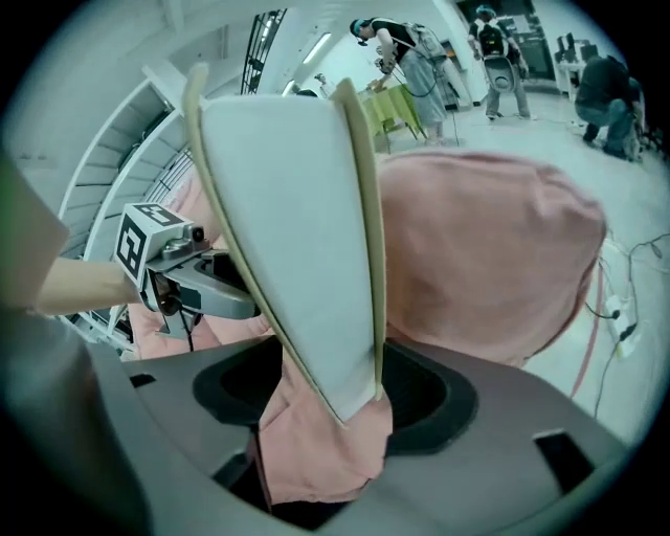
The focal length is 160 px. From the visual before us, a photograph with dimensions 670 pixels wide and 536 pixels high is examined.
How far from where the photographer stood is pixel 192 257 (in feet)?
0.459

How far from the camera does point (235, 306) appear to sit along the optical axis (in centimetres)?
11.2

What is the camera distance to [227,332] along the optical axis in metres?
0.351

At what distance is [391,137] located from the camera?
1.521 m

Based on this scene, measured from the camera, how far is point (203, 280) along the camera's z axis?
11.2 centimetres

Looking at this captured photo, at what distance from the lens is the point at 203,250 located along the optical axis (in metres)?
0.160
